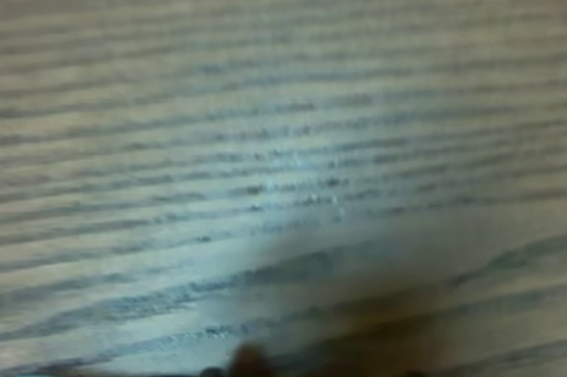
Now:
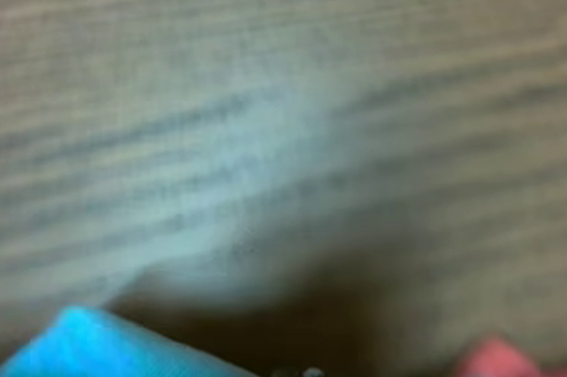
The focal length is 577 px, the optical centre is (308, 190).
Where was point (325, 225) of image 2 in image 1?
out of view
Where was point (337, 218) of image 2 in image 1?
out of view
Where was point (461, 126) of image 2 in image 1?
out of view
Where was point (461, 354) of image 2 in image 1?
out of view
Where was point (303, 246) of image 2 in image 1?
out of view
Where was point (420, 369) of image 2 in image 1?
out of view
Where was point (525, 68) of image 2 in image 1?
out of view
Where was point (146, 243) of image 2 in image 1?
out of view
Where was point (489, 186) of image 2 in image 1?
out of view
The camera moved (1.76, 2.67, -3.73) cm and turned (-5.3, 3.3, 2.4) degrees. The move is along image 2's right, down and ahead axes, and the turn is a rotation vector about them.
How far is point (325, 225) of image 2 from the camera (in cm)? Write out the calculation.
Match in image 1: out of view, so can't triangulate
Depth by eye ≈ 15.4 cm
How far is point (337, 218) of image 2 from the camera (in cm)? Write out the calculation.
Match in image 1: out of view, so can't triangulate
Depth by eye ≈ 15.4 cm
